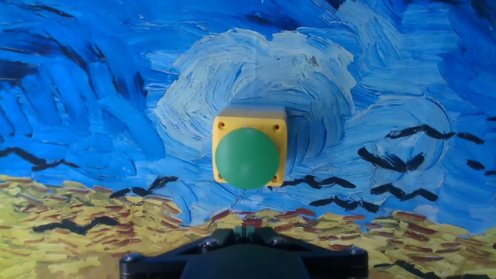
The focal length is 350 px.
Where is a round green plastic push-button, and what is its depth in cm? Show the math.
Position in the image: (246, 154)
Edge pixels: (215, 158), (278, 158)
Span in pixels = 278 − 215 = 63 px
Actual span ≈ 5.8 cm
Depth = focal length × actual span ÷ span in pixels = 350 × 5.8 ÷ 63 = 32.2 cm
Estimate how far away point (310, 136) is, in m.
0.40
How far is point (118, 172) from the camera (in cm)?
43.6
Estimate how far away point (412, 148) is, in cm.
38.9
